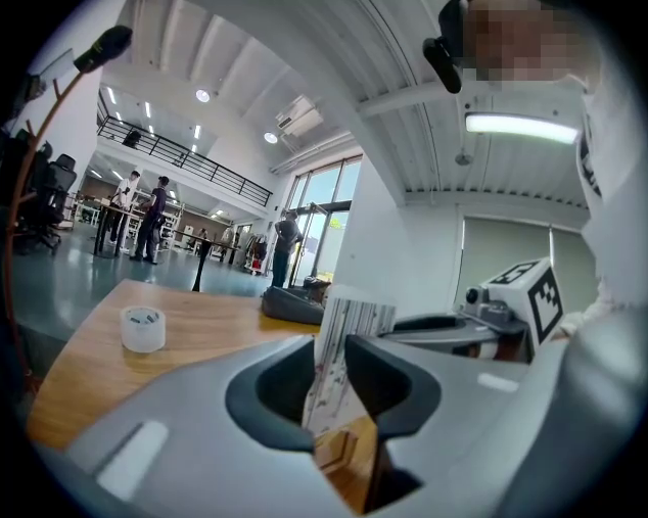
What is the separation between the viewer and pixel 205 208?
5005 mm

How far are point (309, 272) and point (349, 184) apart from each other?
2.69 metres

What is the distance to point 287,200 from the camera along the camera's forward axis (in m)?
5.28

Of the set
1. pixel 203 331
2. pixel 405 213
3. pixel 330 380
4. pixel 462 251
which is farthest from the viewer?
pixel 405 213

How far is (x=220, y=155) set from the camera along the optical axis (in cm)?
407.9

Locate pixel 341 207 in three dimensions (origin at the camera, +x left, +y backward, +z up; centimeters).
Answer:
(-46.8, -392.1, 134.6)

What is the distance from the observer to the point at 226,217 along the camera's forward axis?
5.42m

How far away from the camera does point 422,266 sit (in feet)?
7.59

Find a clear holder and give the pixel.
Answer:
[342,457]

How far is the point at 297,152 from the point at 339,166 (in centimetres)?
165.0

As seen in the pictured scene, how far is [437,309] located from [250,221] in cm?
665.3

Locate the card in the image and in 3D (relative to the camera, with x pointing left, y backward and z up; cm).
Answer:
(332, 367), at (-0.7, -11.6, -9.3)

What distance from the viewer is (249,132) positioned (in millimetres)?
4186

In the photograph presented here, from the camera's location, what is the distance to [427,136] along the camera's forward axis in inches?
52.86

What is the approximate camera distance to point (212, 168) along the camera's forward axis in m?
4.12

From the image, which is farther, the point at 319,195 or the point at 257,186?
the point at 257,186

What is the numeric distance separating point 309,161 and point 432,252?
4.68 m

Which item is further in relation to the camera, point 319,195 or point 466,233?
point 319,195

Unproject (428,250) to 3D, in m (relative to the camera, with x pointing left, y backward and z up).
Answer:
(-1.761, -2.297, 0.139)
